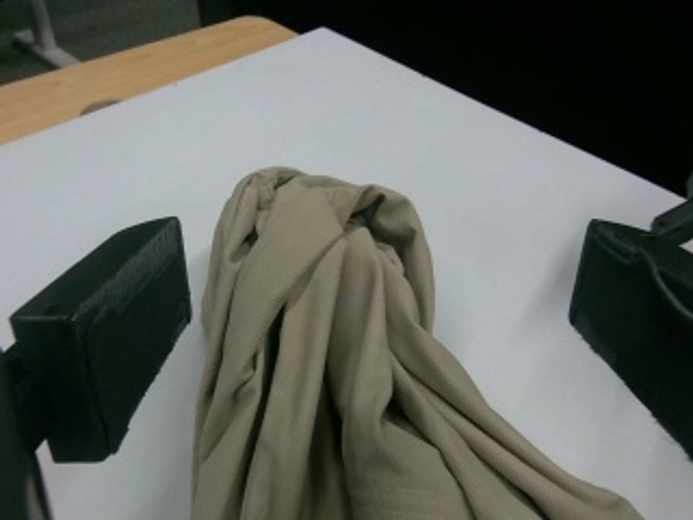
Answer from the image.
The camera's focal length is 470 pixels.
Hey, which is nearer the camera, pixel (159, 83) or pixel (57, 170)? Answer: pixel (57, 170)
Pixel (265, 380) or pixel (163, 22), which one's closer? Answer: pixel (265, 380)
depth from camera for pixel (561, 219)
Answer in centimeters. Digits only. Answer: 34.7
distance camera pixel (263, 42)
Answer in centimeters. Digits only. Answer: 50.3
If you measured straight from pixel (163, 22) to pixel (159, 83) with a ruler, what would you get? Answer in centimeters. Digits only. Answer: 176.7
From the camera, how far is pixel (280, 360)? Answer in centimeters. Digits only. Answer: 15.4
